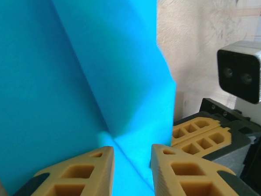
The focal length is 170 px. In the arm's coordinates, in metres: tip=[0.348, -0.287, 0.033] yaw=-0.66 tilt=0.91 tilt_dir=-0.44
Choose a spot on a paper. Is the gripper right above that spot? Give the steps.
Paper: at (79, 73)
Where the gripper would land: (120, 146)
Gap right in the picture ≈ -0.021 m
Gap up in the picture ≈ 0.045 m
Picture right, in the arm's axes = (cos(yaw), sin(yaw)) = (cos(-0.66), sin(-0.66)) = (0.790, -0.613)
Picture up, in the arm's axes = (-sin(yaw), cos(yaw)) = (0.613, 0.790)
Move = gap right × picture right + gap up × picture up = -0.021 × (0.790, -0.613) + 0.045 × (0.613, 0.790) = (0.011, 0.048) m
Goal = tip + move = (0.348, -0.287) + (0.011, 0.048) = (0.359, -0.239) m
Distance to move = √(0.011² + 0.048²) = 0.049 m
Lined up (within 0.02 m)? 0.049 ≥ 0.02, so no
